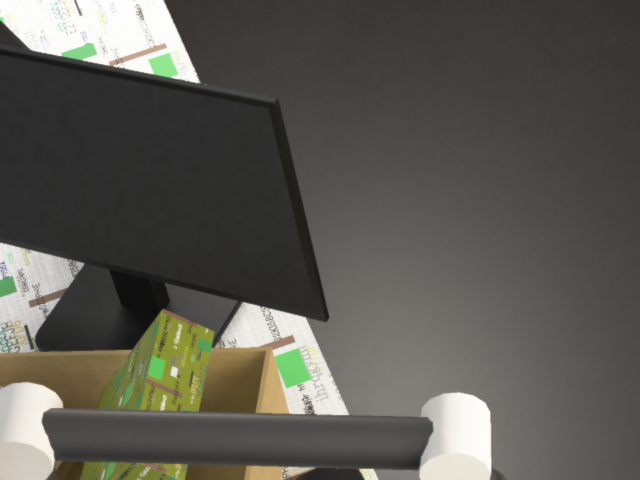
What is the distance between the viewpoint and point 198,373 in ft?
6.677

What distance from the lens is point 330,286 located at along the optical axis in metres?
3.287

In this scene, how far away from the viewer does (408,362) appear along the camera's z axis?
314.4 cm

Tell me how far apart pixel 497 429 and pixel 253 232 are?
0.974 m

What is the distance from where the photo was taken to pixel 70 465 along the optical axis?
84.78 inches

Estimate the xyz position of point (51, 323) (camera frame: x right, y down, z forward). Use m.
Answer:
(-0.324, 0.101, 2.398)

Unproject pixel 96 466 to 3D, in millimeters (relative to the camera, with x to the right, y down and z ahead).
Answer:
(-229, 232, 2034)

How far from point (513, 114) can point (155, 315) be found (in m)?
1.290

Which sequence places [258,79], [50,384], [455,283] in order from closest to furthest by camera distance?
[50,384]
[455,283]
[258,79]

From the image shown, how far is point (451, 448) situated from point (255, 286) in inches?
23.83

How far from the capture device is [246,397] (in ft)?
7.296

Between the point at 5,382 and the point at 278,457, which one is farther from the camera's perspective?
the point at 5,382

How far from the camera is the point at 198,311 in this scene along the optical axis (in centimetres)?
237.2

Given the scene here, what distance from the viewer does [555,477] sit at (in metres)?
2.941

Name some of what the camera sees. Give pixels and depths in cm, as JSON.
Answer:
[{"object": "monitor", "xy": [150, 199], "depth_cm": 219.9}]

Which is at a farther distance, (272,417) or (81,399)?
(81,399)

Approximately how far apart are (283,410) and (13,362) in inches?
12.09

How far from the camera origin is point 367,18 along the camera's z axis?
12.340 ft
